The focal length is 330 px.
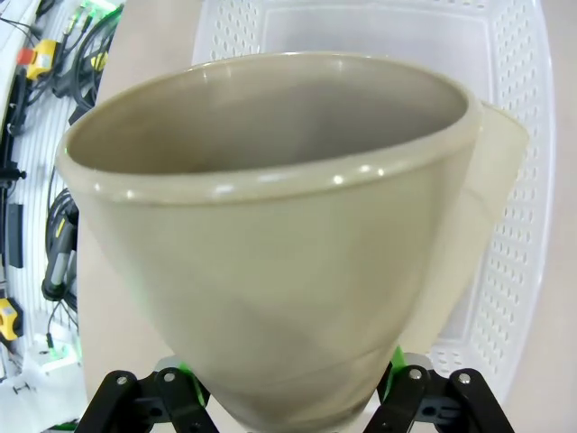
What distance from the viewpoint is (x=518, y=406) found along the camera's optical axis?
0.658 ft

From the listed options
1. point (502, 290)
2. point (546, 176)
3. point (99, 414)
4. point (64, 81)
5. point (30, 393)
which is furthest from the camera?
point (64, 81)

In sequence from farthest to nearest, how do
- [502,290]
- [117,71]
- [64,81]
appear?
[64,81], [117,71], [502,290]

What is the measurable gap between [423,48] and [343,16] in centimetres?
7.2

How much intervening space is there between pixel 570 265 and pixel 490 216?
0.140 meters

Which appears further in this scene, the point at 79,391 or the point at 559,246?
the point at 79,391

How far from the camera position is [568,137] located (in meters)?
0.186

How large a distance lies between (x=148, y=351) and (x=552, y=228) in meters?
0.380

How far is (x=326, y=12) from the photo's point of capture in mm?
236

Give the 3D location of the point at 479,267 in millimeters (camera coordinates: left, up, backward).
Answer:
(-138, -28, -213)

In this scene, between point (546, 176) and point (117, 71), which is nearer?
point (546, 176)

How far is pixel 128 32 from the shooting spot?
29.7cm

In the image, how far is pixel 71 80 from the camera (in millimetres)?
459

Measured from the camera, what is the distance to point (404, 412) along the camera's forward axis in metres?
0.075

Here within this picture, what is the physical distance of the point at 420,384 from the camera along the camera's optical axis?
87 millimetres

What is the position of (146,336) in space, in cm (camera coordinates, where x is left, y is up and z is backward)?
(14.4, -10.7, -29.5)

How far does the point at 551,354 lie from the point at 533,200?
150 millimetres

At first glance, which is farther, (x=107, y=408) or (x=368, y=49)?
(x=368, y=49)

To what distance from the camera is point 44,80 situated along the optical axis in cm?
49.6

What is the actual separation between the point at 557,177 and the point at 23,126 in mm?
942

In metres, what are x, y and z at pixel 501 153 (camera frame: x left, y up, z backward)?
(-0.095, 0.034, -0.124)

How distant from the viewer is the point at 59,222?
48.8cm

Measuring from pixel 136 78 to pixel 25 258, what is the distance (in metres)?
0.571
